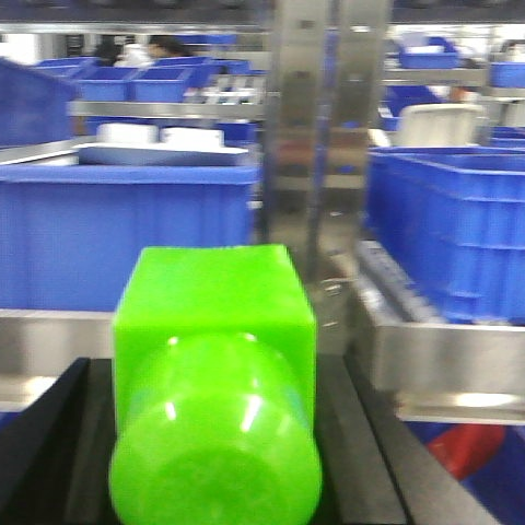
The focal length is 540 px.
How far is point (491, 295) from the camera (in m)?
0.584
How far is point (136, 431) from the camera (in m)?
0.080
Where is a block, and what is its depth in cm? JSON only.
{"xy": [212, 317], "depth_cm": 9.0}
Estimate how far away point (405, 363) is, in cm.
53.5
